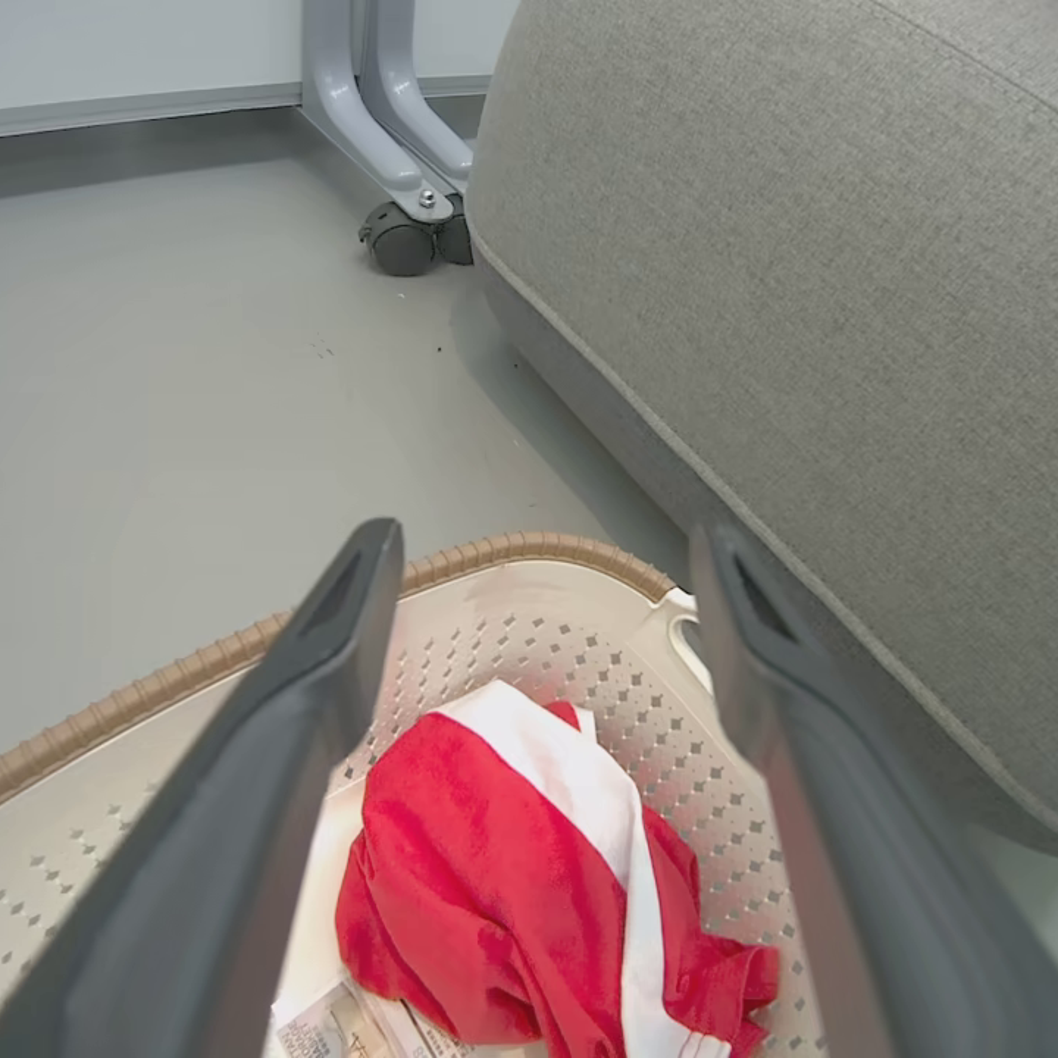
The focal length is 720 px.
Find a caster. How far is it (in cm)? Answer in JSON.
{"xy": [397, 237], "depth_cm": 61.6}
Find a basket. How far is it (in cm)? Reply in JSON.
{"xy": [534, 612], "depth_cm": 32.1}
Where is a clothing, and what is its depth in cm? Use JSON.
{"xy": [520, 883], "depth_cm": 28.7}
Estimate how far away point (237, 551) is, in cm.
43.7
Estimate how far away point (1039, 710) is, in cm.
29.9
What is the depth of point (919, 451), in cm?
30.1
